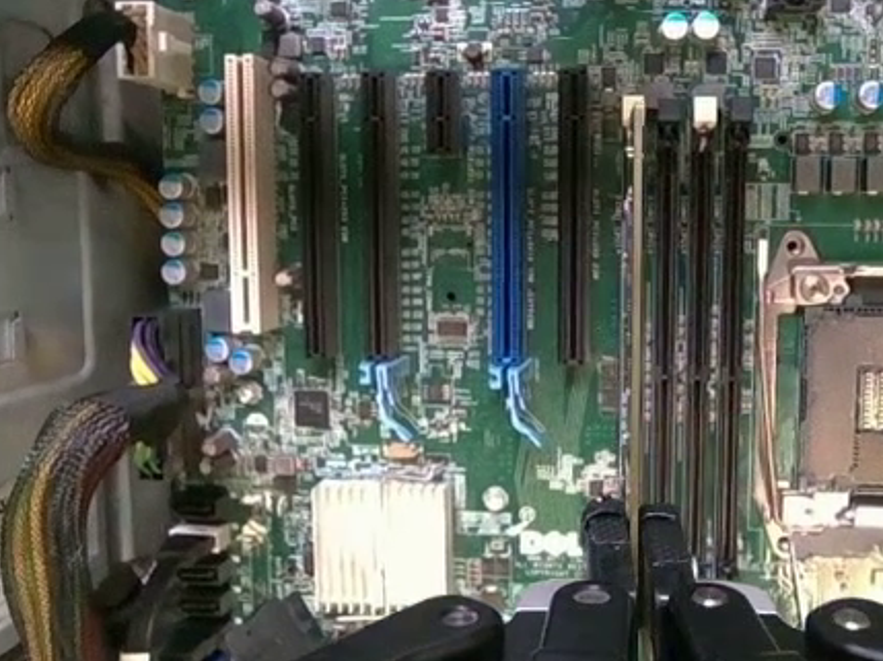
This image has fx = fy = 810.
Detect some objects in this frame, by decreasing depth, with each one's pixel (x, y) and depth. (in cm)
- black memory slot: [320, 204], 25.5 cm
- blue expansion slot: [511, 367], 24.9 cm
- black memory slot: [665, 225], 24.8 cm
- black memory slot: [700, 215], 24.7 cm
- black memory slot: [377, 89], 24.6 cm
- black expansion slot: [441, 87], 24.5 cm
- black memory slot: [575, 184], 24.5 cm
- white expansion slot: [248, 79], 24.4 cm
- black memory slot: [737, 134], 23.7 cm
- black yellow cable bundle: [38, 97], 19.4 cm

